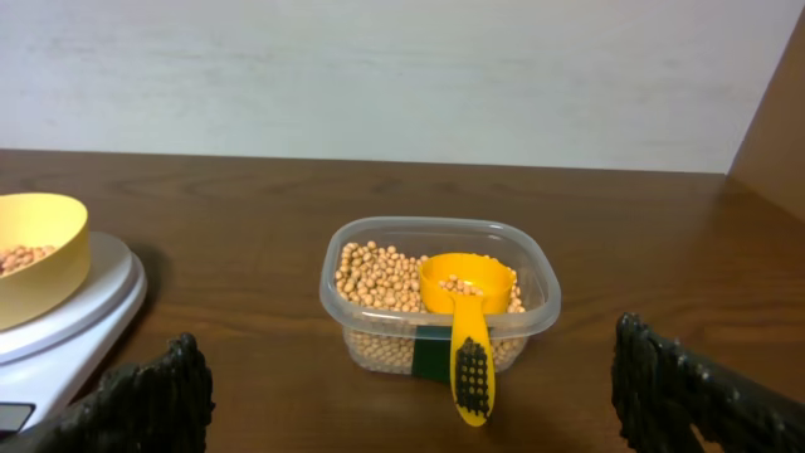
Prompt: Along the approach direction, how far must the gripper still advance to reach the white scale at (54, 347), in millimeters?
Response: It's 136 mm.

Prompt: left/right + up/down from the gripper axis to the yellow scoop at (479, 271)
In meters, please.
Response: Move the gripper 0.061 m right and 0.092 m down.

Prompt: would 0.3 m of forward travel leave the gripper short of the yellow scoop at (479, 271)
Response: No.

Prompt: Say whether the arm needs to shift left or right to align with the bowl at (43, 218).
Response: The answer is left.

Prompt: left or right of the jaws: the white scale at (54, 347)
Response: The white scale at (54, 347)? left.

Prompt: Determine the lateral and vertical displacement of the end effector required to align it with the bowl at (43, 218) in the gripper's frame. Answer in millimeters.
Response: To center the bowl at (43, 218) on the tool axis, the gripper moves 278 mm left and 55 mm down.

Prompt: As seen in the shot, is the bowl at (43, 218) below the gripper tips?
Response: No.

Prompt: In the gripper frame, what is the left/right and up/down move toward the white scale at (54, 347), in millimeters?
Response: To line the gripper up with the white scale at (54, 347) in its own frame, it should move 229 mm left and 114 mm down.

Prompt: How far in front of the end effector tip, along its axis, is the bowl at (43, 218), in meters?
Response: Around 0.214 m to go.

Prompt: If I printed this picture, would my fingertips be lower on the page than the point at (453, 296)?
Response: Yes.

